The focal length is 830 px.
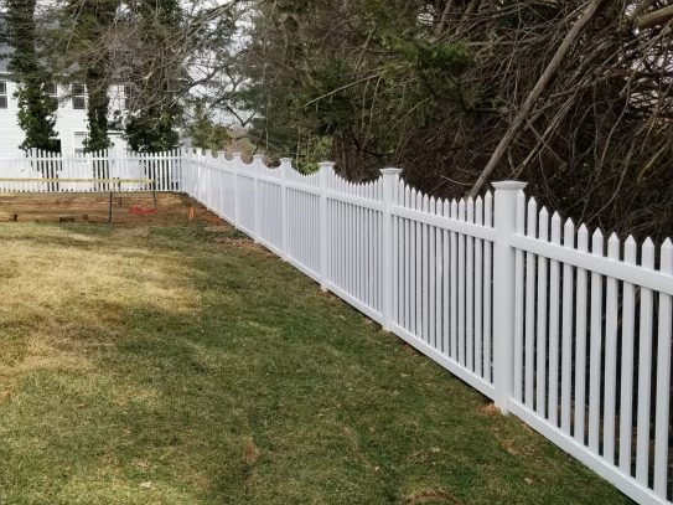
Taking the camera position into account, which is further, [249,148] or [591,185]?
[249,148]

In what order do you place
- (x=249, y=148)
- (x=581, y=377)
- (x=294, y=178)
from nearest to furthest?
(x=581, y=377) → (x=294, y=178) → (x=249, y=148)

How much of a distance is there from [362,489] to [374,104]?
4381 millimetres

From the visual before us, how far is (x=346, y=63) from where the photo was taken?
767 centimetres

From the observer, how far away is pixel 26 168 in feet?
92.1

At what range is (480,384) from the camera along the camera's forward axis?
5.64 m

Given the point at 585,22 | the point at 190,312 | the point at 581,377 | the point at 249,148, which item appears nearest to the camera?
the point at 581,377

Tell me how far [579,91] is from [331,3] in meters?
4.47

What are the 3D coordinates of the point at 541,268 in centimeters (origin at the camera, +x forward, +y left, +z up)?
(477, -116, -9)

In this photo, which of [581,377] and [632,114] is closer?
[581,377]

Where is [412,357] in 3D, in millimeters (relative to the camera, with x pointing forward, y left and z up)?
(6582, -589, -823)

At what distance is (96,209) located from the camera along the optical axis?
17.3 meters

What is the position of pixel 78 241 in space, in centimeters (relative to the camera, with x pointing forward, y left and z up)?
(1123, 351, 15)

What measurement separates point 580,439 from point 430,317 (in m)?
2.00

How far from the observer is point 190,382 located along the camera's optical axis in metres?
5.50

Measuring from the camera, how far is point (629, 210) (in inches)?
220

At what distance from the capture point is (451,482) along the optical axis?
4300mm

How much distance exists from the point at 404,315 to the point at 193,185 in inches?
631

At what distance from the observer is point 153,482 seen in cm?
402

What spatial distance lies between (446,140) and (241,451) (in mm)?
4075

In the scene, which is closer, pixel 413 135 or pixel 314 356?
pixel 314 356

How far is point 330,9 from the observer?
9415mm

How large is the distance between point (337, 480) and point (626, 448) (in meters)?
1.41
